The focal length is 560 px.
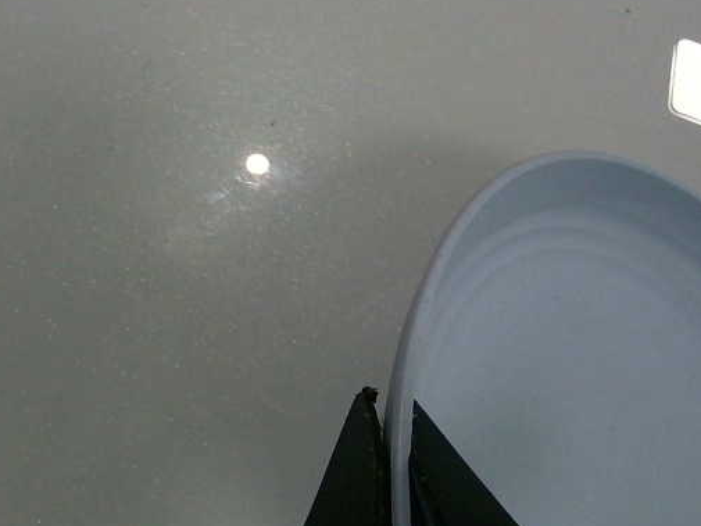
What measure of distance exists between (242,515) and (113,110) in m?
0.145

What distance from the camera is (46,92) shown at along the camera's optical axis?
0.193 meters

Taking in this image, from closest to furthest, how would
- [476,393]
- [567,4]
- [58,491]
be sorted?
[476,393] < [58,491] < [567,4]

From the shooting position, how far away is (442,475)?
77 mm

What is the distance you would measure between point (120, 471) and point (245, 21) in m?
0.170

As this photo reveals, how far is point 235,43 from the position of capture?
214 mm

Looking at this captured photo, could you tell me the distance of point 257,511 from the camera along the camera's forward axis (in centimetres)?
16.4

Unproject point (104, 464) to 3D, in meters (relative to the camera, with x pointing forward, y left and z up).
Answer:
(0.161, 0.074, -0.061)

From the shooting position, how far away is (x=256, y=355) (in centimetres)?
17.7

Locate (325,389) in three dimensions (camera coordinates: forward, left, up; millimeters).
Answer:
(177, 8, -41)

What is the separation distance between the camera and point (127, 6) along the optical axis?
0.210 m

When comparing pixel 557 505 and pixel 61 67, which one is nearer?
pixel 557 505

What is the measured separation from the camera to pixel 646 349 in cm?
16.8

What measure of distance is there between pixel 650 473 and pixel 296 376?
0.103m

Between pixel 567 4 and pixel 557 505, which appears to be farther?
pixel 567 4

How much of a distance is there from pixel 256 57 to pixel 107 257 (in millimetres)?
95

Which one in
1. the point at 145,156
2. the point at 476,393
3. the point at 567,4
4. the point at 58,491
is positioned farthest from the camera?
the point at 567,4

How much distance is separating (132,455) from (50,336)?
0.046m

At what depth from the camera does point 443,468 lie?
0.256 ft

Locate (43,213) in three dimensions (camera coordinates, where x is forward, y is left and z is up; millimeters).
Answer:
(179, 103, 17)

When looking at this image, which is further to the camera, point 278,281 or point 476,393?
point 278,281

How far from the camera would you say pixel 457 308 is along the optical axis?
5.35 inches

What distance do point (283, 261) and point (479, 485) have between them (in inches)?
4.88
